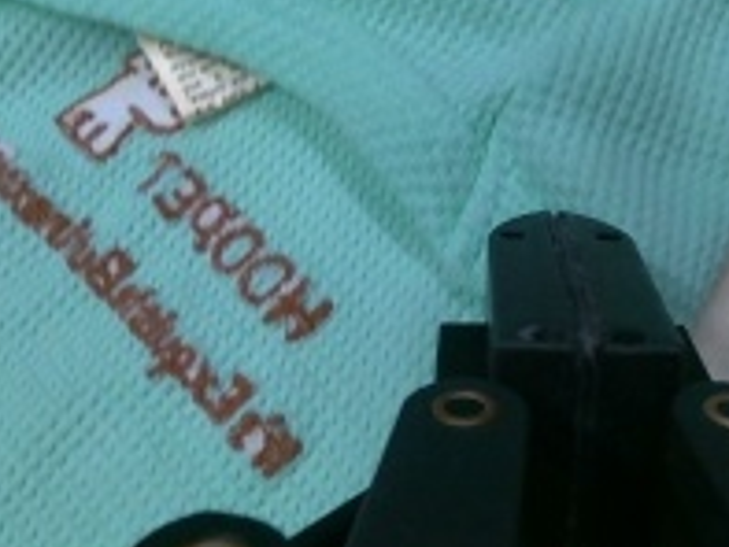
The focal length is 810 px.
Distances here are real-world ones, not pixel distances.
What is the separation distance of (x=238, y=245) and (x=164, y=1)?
48mm

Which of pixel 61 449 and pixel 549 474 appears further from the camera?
pixel 61 449

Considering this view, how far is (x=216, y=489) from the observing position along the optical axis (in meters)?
0.12

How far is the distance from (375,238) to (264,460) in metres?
0.04

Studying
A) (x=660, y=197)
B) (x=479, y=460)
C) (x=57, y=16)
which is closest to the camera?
(x=479, y=460)

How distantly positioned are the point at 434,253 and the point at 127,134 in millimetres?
70

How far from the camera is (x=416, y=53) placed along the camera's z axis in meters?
0.12

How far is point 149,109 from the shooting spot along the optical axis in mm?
153

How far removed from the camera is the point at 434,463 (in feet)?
0.21

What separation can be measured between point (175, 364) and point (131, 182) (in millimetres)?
36

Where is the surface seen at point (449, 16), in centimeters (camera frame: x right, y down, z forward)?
(1.3, -3.9, 11.9)

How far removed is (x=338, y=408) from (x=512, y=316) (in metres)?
0.05

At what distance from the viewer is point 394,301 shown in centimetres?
12.7

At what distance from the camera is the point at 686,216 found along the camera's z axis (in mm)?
99

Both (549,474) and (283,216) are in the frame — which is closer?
(549,474)

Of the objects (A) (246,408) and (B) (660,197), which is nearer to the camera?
(B) (660,197)

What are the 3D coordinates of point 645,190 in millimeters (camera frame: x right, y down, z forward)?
(37, -11, 101)

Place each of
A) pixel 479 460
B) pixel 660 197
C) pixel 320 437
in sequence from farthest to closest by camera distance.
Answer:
1. pixel 320 437
2. pixel 660 197
3. pixel 479 460

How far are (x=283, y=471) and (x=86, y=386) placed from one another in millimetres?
36

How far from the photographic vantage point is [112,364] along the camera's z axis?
0.445 feet

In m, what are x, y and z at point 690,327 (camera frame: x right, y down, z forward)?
(0.044, 0.007, 0.105)

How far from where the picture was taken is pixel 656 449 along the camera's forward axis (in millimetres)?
72

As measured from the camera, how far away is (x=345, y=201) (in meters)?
0.14
